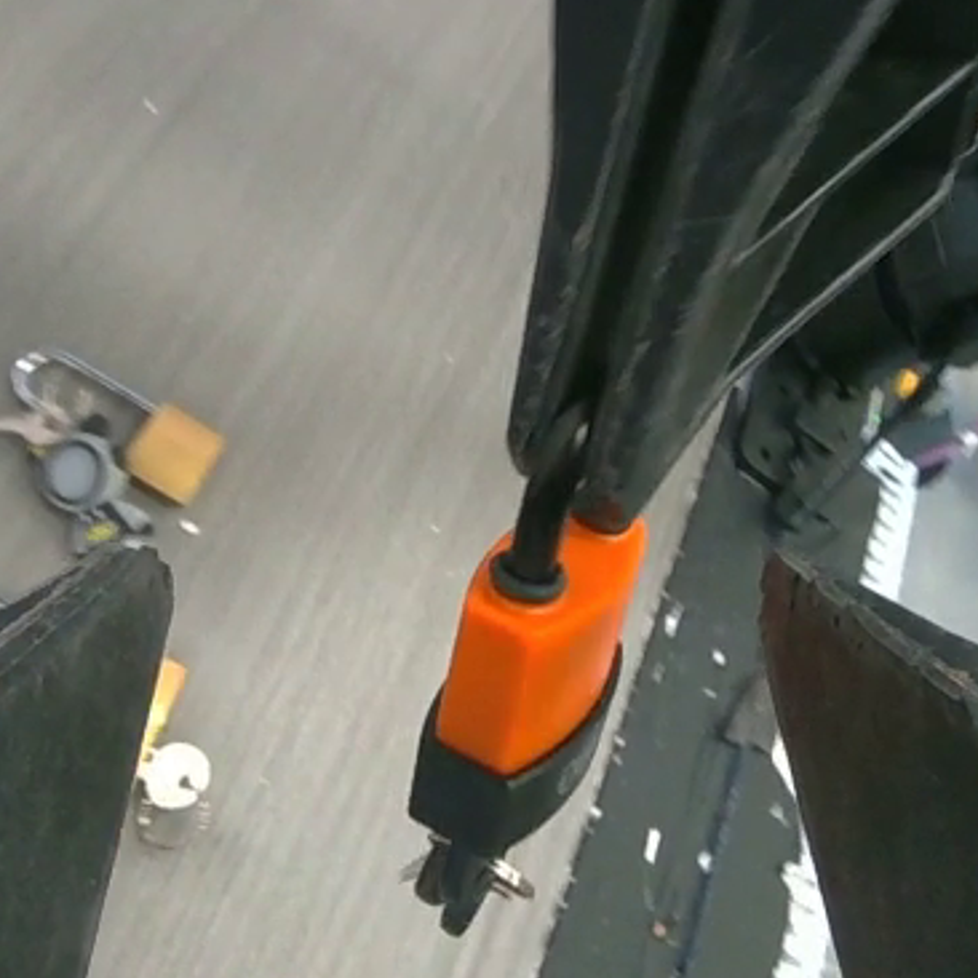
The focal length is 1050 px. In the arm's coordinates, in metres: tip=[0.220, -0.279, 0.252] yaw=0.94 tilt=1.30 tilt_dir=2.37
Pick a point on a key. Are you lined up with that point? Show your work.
Key: pixel (463, 877)
Where the gripper would land if it went straight down: (462, 566)
Offset right in the picture ≈ 0.016 m
Offset up in the picture ≈ -0.042 m
Picture right, in the arm's axes = (cos(yaw), sin(yaw)) = (cos(0.94), sin(0.94)) = (0.590, 0.808)
Picture up, in the arm's axes = (-sin(yaw), cos(yaw)) = (-0.808, 0.590)
Move = offset right × picture right + offset up × picture up = 0.016 × (0.590, 0.808) + (-0.042) × (-0.808, 0.590) = (0.043, -0.012) m
Goal = tip + move = (0.220, -0.279) + (0.043, -0.012) = (0.263, -0.291) m
Length of the move = √(0.043² + (-0.012)²) = 0.045 m
Lined up (within 0.02 m)? 0.045 ≥ 0.02, so no
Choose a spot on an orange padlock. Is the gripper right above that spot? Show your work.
Orange padlock: pixel (533, 661)
Where the gripper would land if it went straight down: (462, 566)
Offset right in the picture ≈ 0.007 m
Offset up in the picture ≈ -0.015 m
Picture right, in the arm's axes = (cos(yaw), sin(yaw)) = (cos(0.94), sin(0.94)) = (0.590, 0.808)
Picture up, in the arm's axes = (-sin(yaw), cos(yaw)) = (-0.808, 0.590)
Move = offset right × picture right + offset up × picture up = 0.007 × (0.590, 0.808) + (-0.015) × (-0.808, 0.590) = (0.016, -0.003) m
Goal = tip + move = (0.220, -0.279) + (0.016, -0.003) = (0.236, -0.282) m
Length of the move = √(0.016² + (-0.003)²) = 0.016 m
Lined up (within 0.02 m)? 0.016 < 0.02, so yes
